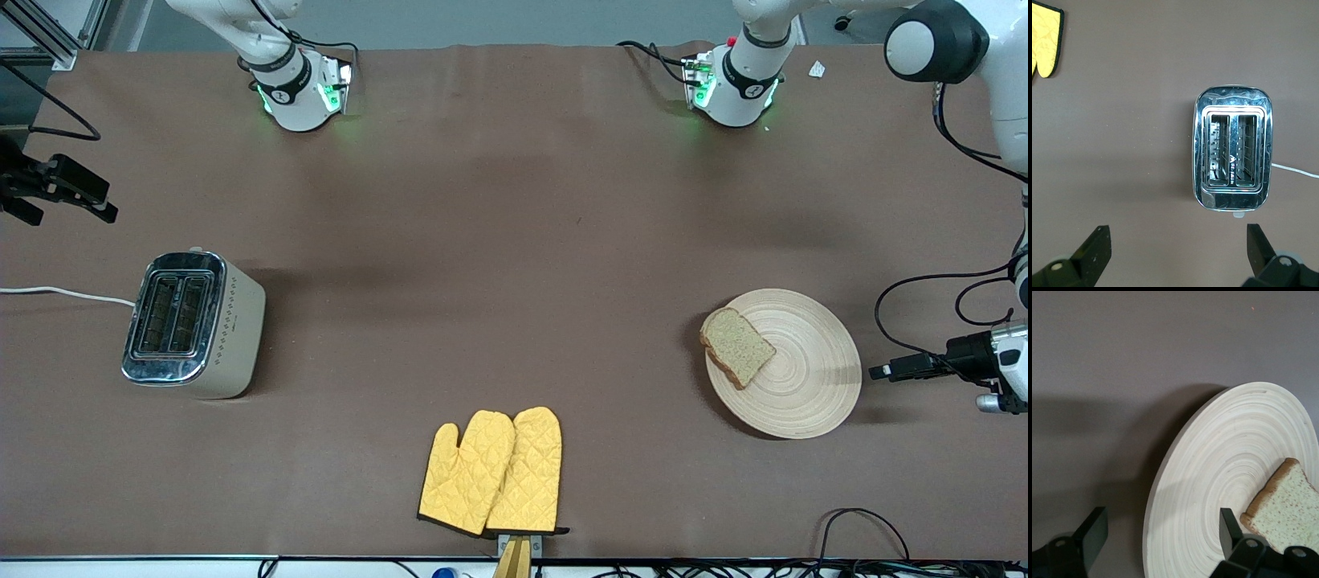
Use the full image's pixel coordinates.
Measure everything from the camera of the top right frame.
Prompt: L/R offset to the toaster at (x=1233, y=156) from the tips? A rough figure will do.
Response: 9 cm right

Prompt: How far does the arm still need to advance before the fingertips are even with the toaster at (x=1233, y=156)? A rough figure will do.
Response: 29 cm

